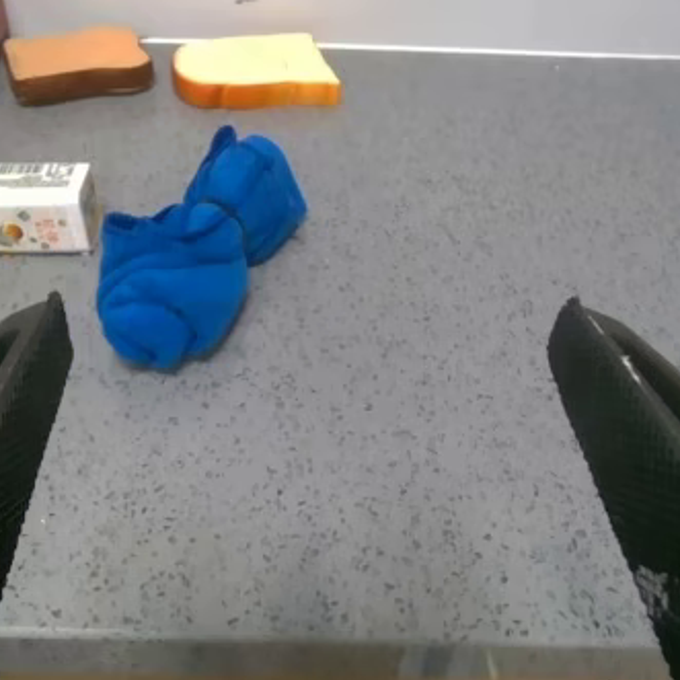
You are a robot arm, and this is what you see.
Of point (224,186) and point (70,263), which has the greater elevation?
Point (224,186)
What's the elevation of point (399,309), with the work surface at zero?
0.0 centimeters
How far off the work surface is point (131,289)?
4.7 centimeters
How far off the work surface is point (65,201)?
4.0 centimeters
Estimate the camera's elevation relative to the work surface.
25.4 centimeters
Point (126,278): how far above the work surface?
4.9 centimeters
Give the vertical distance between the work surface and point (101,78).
1.7 centimeters
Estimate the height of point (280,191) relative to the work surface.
3.7 centimeters
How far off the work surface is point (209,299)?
3.5 centimeters
